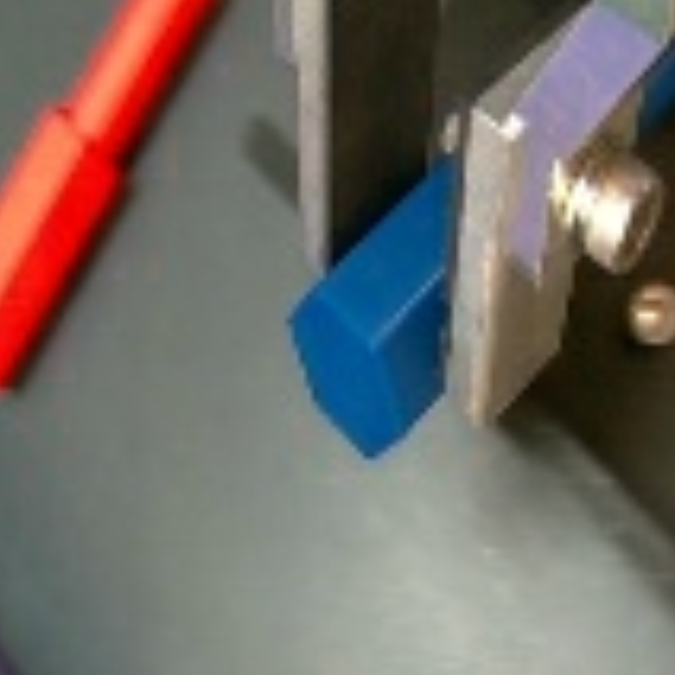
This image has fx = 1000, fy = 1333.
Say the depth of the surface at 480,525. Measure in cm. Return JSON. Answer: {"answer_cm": 22.1}
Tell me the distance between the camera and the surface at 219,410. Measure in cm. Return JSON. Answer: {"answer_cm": 24.8}
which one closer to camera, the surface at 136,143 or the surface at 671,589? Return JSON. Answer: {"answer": "surface at 671,589"}
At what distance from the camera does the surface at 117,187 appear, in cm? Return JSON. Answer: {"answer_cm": 26.8}
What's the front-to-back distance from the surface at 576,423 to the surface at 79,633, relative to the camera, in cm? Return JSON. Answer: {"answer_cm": 4.3}
